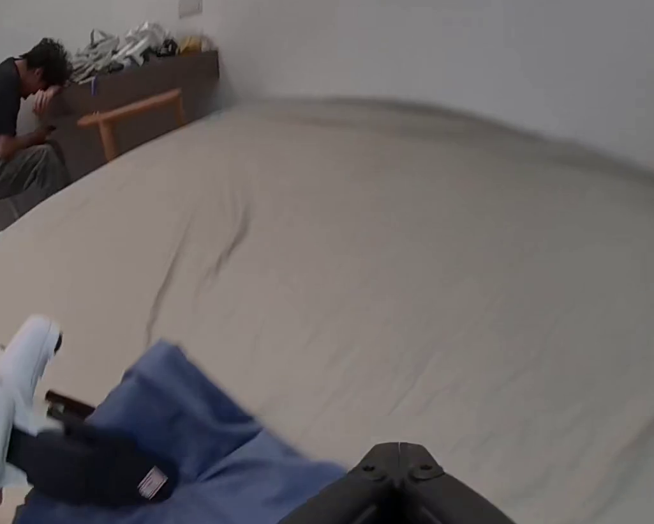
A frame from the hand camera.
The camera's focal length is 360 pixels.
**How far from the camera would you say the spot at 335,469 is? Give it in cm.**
26.1cm or so.

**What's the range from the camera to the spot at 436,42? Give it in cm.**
Around 109.1cm.

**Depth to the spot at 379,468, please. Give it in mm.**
It's 87mm away.

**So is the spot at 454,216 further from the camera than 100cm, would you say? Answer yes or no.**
No

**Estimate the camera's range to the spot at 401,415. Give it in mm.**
That's 305mm.

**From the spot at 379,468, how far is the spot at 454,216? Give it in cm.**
55.9cm or so.

